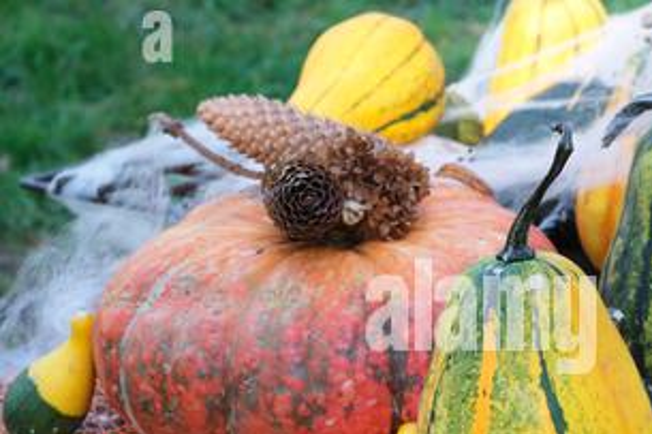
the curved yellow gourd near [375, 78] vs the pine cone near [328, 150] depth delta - 0.34m
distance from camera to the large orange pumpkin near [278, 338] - 1.28m
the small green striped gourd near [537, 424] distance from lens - 1.15m
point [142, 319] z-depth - 1.33m
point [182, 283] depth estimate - 1.33m
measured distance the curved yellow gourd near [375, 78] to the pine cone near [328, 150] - 0.35m
